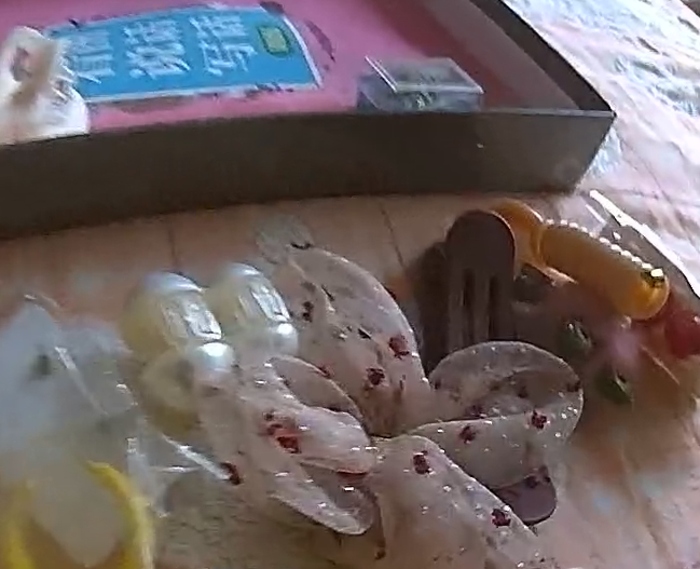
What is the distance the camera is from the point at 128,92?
0.856ft

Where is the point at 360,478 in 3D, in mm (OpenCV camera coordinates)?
(2, 43, 143)

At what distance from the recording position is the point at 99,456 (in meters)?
0.145

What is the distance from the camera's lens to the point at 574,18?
44.6cm

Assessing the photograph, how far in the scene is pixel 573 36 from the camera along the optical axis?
0.419 m

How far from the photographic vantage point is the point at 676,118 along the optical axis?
37.1 centimetres

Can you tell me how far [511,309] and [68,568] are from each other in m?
0.154

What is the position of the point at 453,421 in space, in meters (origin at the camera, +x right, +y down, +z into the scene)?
(0.026, 0.035, 0.166)

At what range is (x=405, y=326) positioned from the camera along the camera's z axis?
181 mm

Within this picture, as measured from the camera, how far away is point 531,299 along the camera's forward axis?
0.215 metres

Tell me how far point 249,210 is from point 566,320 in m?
0.111

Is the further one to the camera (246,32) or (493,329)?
(246,32)

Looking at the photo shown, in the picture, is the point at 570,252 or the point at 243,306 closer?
the point at 243,306

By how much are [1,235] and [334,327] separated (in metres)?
0.114

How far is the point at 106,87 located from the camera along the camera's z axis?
26.1 cm

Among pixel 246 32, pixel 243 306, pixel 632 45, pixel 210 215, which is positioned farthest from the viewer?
pixel 632 45

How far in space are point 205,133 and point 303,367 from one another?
0.264 ft

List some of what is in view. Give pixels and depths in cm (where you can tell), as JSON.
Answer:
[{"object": "brown clip", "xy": [474, 279], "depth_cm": 21.5}, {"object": "pale clip", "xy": [15, 100], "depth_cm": 20.4}, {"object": "orange spiral tie", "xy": [603, 262]}, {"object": "sheer dotted scrunchie", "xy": [387, 430]}, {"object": "small clear case", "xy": [420, 86]}]
